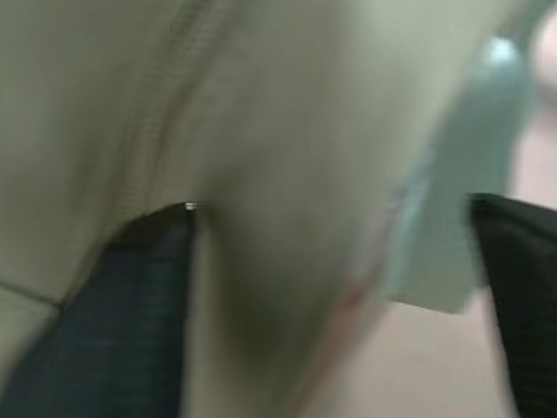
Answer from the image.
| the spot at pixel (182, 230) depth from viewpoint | 3.3 inches. |
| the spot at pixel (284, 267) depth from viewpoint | 3.8 inches. |
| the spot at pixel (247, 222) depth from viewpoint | 3.8 inches. |
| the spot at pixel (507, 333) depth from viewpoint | 3.4 inches. |
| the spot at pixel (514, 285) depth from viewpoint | 3.3 inches. |
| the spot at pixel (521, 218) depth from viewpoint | 3.4 inches. |
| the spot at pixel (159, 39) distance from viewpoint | 3.6 inches. |
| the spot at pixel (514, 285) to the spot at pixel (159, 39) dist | 2.3 inches. |
